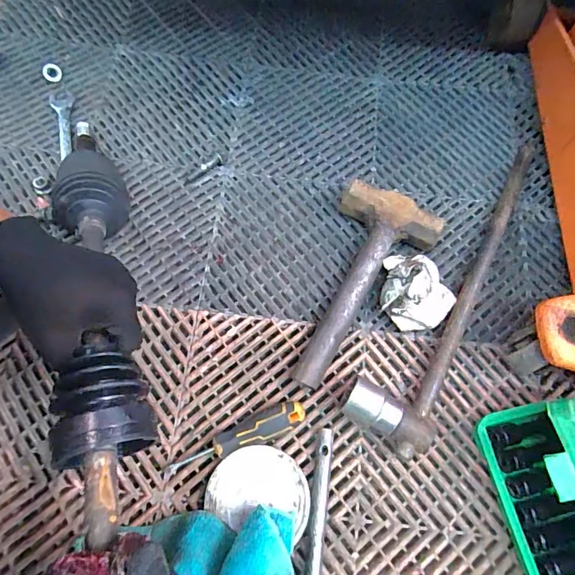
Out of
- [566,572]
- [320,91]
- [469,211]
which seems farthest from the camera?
[320,91]

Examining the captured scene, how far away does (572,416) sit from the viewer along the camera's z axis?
362 mm

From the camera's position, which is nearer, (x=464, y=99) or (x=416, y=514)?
(x=416, y=514)

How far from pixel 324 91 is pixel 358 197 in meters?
0.215

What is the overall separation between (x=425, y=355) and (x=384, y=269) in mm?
114

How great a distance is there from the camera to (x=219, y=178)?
56.5cm

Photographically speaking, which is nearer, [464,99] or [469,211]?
[469,211]

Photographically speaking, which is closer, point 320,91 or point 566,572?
point 566,572

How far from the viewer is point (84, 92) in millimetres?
601

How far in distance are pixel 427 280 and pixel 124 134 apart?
1.478 feet

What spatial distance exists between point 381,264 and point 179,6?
531 millimetres

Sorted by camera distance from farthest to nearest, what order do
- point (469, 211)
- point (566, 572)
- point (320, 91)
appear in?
point (320, 91)
point (469, 211)
point (566, 572)

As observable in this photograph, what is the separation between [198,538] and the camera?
1.224 ft

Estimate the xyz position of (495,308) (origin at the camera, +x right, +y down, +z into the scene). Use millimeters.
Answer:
(257, 26, 517)

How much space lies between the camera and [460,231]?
1.814ft

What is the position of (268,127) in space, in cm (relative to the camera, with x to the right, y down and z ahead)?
(-2.7, -22.9, 59.9)

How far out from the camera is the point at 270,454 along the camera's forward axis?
43.4 centimetres

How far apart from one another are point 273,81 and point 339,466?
0.536m

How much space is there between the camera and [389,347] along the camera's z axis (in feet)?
1.624

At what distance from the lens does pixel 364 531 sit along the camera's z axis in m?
0.423

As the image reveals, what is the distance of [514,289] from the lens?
52.5cm

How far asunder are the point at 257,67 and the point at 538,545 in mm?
686

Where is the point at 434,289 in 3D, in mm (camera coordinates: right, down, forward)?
(177, 3, 503)
